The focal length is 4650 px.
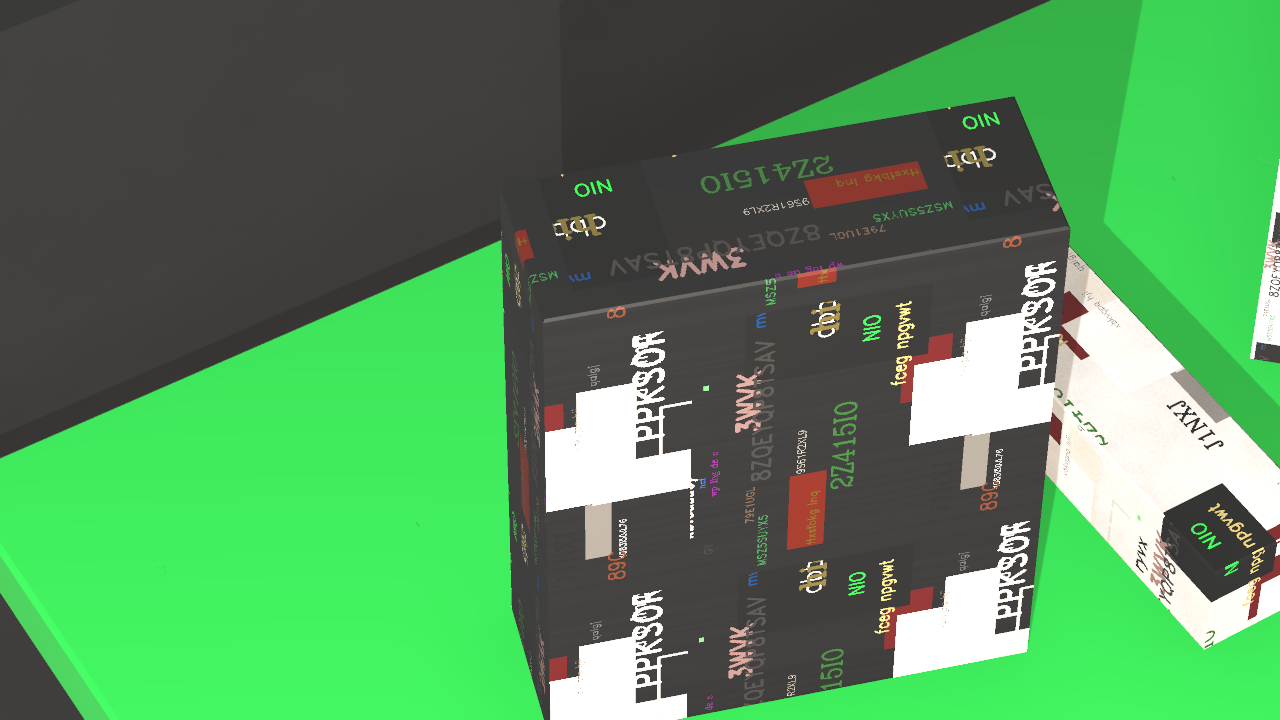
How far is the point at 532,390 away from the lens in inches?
55.30

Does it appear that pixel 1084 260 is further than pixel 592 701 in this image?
Yes

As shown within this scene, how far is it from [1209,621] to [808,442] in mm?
177

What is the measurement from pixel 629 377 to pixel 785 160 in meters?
0.082

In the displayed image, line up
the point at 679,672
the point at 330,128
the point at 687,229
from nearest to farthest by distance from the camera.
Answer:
the point at 687,229
the point at 679,672
the point at 330,128

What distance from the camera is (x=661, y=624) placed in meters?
1.477

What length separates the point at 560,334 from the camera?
1.364 m

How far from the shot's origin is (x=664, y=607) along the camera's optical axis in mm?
1471

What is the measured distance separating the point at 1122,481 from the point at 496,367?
0.228 meters

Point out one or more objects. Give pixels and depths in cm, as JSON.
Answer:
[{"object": "box", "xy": [779, 412], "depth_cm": 141.4}]

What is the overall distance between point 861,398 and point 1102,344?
0.588 feet

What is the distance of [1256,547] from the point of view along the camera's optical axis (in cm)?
151.3

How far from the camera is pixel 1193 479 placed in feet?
5.029

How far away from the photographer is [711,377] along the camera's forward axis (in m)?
1.394

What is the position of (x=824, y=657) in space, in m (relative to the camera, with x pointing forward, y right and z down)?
(1.510, 0.060, 0.097)

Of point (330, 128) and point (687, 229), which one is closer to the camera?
point (687, 229)

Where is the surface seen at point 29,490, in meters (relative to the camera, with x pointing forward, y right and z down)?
(1.581, -0.208, 0.044)

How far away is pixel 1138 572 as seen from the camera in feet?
5.101
